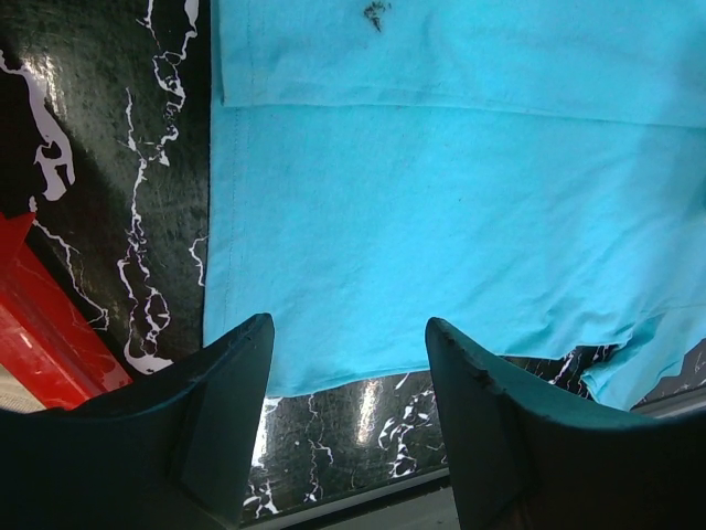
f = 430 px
From the surface at (x=192, y=446) to the surface at (x=70, y=64) it is 16 cm.
From the viewpoint of this photo, the surface at (x=192, y=446) is 8 cm away.
The actual distance between the surface at (x=404, y=306) and the surface at (x=35, y=141) is close to 21 cm.
The camera depth at the surface at (x=404, y=306) is 29 cm.
